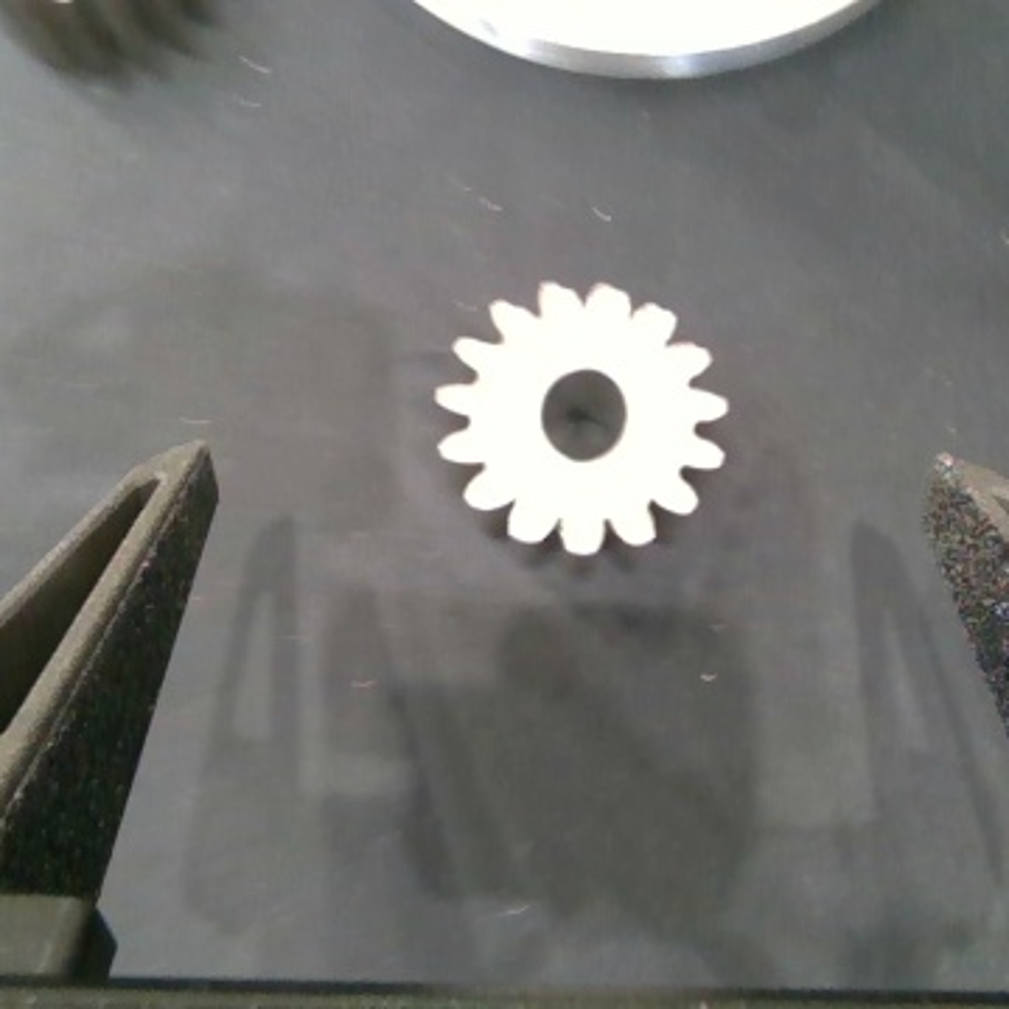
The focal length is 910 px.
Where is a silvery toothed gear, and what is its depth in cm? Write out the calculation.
Position in the image: (589, 346)
Edges: (575, 553), (588, 298)
Apparent size = √((588 - 575)² + (553 - 298)²) = 255 px
Actual size ≈ 4.0 cm
Distance from the camera = focal length × actual size / apparent size = 910 × 4.0 / 255 = 14.3 cm
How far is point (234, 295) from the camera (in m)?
0.167
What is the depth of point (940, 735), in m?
0.153
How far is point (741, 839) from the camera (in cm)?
15.1
